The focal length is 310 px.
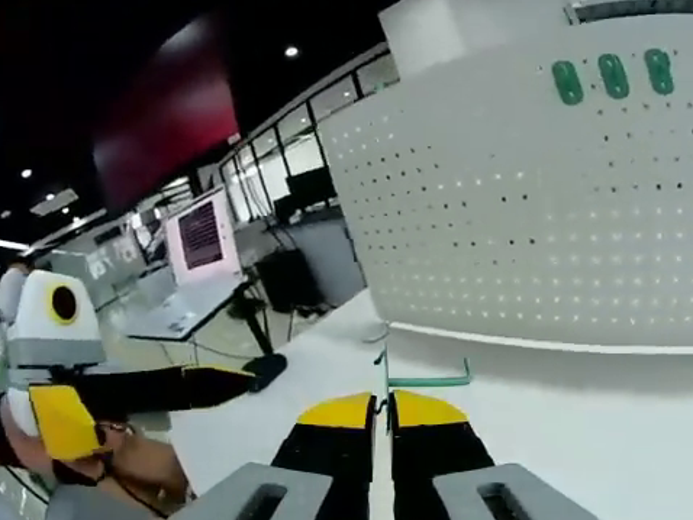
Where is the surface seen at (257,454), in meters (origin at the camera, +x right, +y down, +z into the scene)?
(-0.122, 0.250, 0.327)

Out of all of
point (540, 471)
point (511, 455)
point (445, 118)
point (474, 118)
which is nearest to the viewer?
point (540, 471)

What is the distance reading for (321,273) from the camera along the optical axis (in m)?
2.61

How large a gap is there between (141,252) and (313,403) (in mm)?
5775

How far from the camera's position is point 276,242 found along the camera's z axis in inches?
114.71

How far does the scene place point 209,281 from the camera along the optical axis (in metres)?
0.78

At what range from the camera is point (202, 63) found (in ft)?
1.70

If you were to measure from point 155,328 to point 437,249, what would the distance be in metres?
0.66

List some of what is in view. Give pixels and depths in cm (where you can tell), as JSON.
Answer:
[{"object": "white pegboard", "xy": [595, 210], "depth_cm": 23.1}, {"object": "green hook", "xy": [432, 381]}]

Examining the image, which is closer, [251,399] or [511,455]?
[511,455]

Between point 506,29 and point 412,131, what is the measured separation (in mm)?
2578

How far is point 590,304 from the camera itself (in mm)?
269

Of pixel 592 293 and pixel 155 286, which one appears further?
pixel 155 286

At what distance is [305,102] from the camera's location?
4.39m

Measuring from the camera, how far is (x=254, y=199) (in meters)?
6.04

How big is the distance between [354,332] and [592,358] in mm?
406

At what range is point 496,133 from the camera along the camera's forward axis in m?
0.28

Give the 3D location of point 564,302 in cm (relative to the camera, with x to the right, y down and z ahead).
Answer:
(25.5, 5.3, 29.3)
